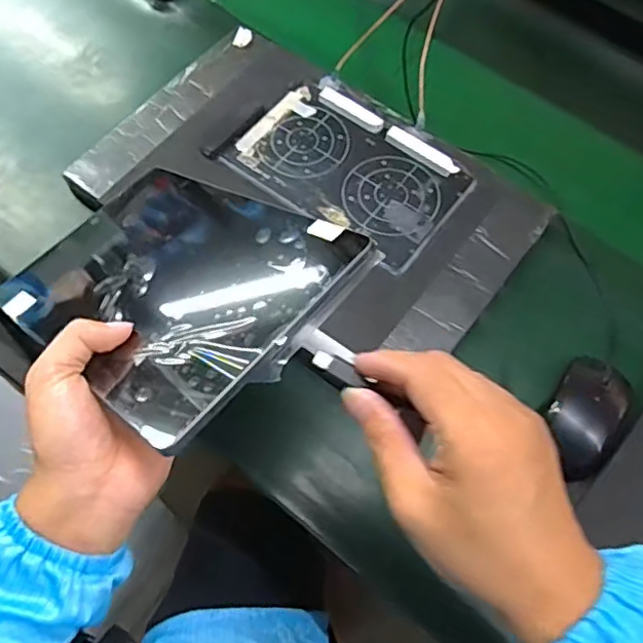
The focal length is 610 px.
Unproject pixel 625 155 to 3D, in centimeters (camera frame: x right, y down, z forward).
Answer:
(47.3, -25.8, 95.4)

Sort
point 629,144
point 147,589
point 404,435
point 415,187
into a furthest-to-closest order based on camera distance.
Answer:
1. point 629,144
2. point 147,589
3. point 415,187
4. point 404,435

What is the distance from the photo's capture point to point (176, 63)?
671 mm

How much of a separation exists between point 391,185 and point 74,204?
301 millimetres

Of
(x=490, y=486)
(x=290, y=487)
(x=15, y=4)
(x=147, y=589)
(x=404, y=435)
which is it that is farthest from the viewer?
(x=147, y=589)

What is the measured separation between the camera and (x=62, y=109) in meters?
0.633

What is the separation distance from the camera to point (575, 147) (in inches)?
39.13

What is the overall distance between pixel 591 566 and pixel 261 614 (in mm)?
415

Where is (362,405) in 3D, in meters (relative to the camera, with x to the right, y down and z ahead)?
(0.020, 0.042, 0.307)

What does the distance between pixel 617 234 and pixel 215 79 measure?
0.693 m

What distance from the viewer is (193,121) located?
606mm

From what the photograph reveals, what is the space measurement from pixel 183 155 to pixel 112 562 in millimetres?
373

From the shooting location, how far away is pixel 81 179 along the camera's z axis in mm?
577

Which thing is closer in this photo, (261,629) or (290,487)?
(290,487)

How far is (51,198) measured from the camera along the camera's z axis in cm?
58.8

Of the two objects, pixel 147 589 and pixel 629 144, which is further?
pixel 629 144

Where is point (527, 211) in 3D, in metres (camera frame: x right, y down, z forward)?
(0.192, -0.103, 0.572)

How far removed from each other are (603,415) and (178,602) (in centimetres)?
44.6

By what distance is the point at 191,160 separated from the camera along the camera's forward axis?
580 millimetres

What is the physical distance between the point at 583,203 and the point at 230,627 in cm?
82.9

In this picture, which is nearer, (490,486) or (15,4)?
(490,486)

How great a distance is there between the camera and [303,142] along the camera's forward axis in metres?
0.596

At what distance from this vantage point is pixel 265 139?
596 millimetres
